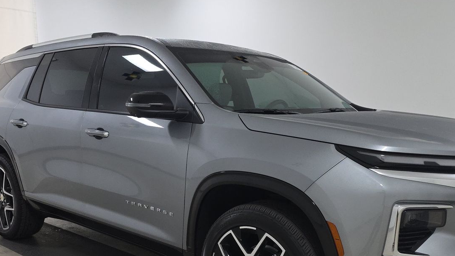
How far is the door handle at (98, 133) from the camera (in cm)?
301.1
